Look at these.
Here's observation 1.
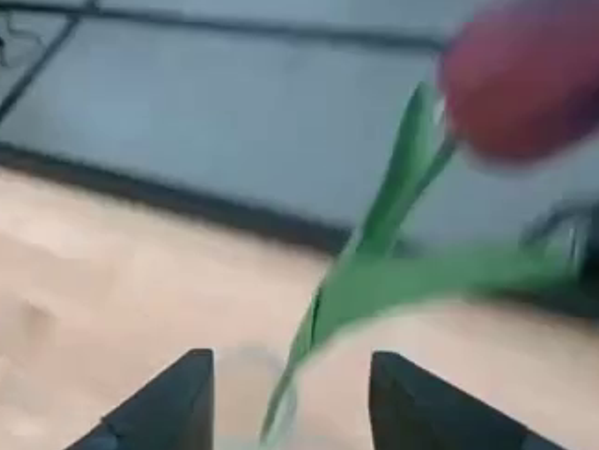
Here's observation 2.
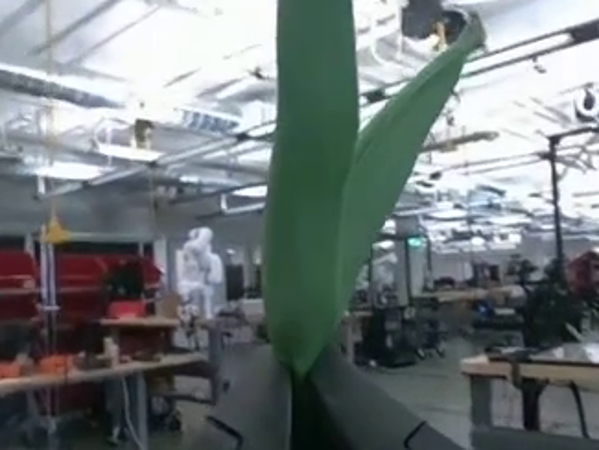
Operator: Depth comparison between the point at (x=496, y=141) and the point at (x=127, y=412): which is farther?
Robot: the point at (x=496, y=141)
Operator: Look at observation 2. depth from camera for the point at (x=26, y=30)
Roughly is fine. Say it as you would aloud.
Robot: three hundred ninety-four centimetres
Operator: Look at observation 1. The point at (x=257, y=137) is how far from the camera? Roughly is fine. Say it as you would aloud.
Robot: one hundred sixty-nine centimetres
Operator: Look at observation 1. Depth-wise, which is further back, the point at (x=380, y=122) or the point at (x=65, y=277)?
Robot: the point at (x=380, y=122)
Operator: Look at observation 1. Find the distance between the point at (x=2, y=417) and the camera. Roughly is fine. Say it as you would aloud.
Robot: forty-one centimetres
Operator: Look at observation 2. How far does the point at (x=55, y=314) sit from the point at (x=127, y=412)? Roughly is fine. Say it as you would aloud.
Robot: one hundred eleven centimetres
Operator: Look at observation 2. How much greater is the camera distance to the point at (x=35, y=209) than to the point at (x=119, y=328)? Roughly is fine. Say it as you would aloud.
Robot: ninety-one centimetres
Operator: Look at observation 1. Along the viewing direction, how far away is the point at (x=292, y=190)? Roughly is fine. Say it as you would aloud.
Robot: one hundred fifty-six centimetres
